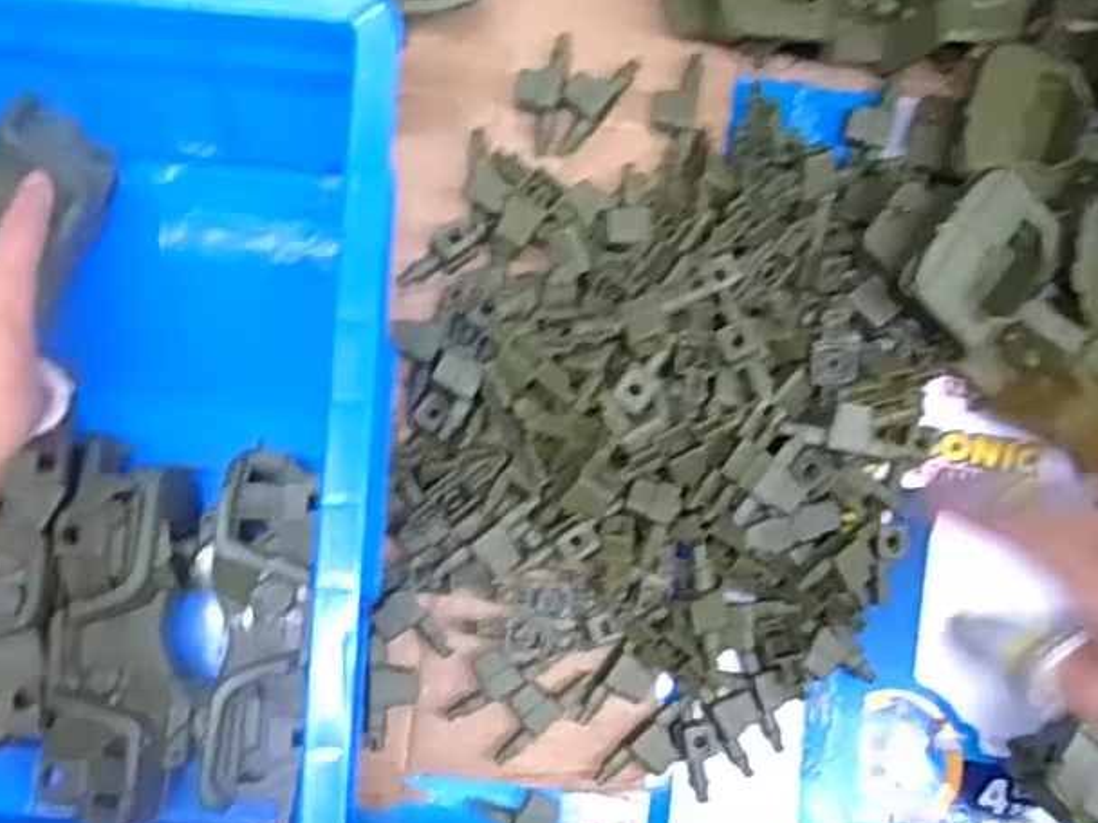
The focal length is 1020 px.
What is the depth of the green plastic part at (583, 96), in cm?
56.9
